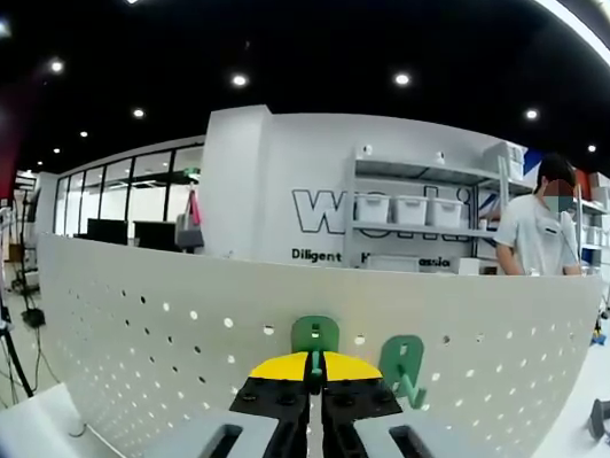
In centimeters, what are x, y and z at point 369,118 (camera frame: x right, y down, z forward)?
(74.5, -130.2, 257.2)

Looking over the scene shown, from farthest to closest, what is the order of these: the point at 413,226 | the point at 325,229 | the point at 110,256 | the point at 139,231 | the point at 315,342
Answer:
1. the point at 139,231
2. the point at 325,229
3. the point at 413,226
4. the point at 110,256
5. the point at 315,342

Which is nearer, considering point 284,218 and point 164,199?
point 284,218

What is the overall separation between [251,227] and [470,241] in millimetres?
2362

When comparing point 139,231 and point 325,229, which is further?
point 139,231

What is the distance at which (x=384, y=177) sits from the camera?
239.8 cm

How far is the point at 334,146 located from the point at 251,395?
273.7cm

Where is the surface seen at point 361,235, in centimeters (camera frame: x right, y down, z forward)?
(57.0, 6.8, 239.7)

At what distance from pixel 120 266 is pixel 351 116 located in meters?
2.88

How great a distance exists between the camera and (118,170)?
3674mm

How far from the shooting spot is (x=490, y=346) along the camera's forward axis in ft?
0.35

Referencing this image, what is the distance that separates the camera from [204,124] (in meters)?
3.24

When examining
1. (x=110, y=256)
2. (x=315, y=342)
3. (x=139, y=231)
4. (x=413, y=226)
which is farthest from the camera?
(x=139, y=231)

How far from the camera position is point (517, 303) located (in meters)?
0.10

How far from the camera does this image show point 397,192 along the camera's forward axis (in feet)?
8.01

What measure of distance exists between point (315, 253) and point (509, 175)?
2.26m

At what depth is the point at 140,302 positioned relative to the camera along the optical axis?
5.75 inches

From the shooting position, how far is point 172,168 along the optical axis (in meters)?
3.43

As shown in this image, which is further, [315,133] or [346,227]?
[315,133]

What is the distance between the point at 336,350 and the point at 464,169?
7.807ft

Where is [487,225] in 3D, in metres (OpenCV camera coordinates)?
(1.931, -0.062, 2.041)

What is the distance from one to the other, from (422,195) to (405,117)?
98.1cm

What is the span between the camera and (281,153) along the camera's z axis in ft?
8.77
